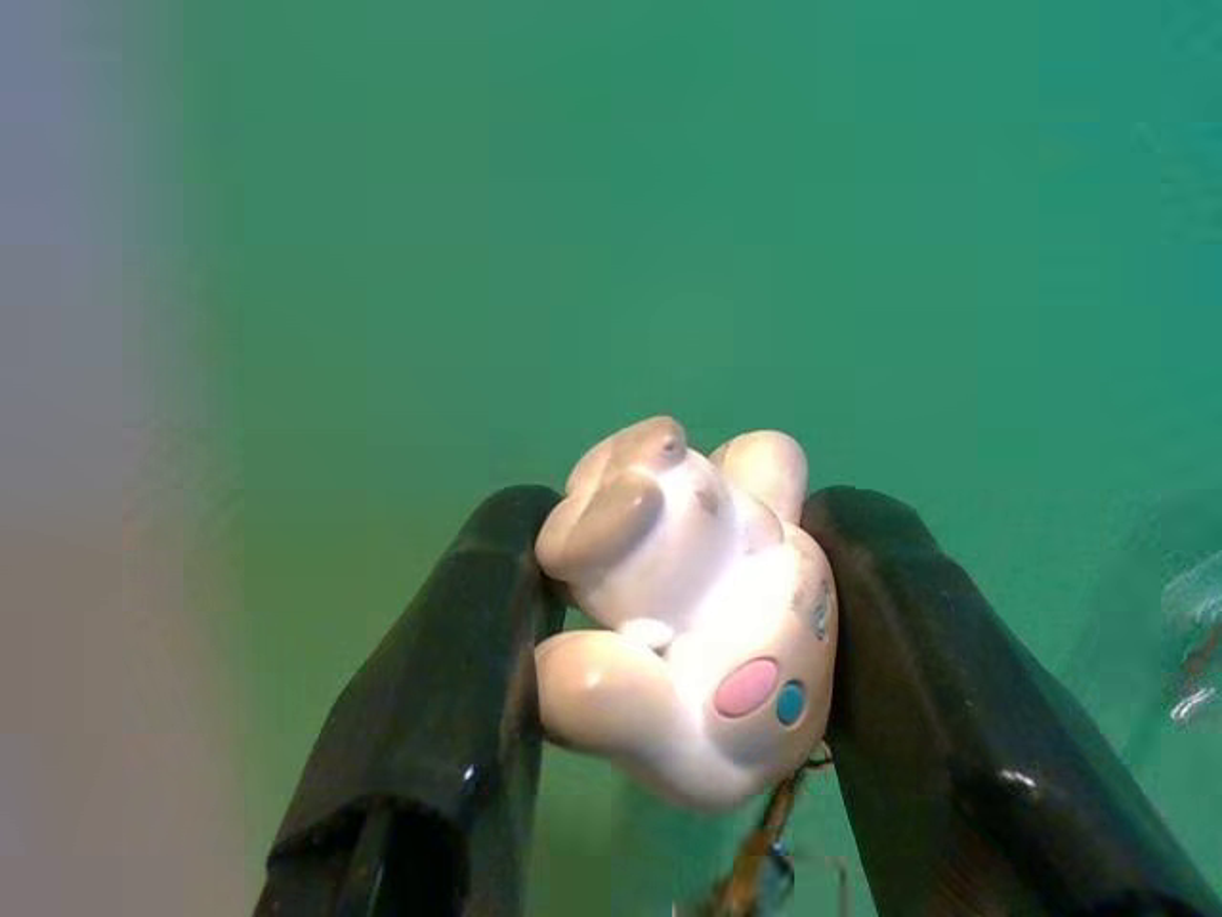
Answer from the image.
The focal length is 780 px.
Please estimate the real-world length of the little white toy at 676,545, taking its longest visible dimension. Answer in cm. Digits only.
3.6

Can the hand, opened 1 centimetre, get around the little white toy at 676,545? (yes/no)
no

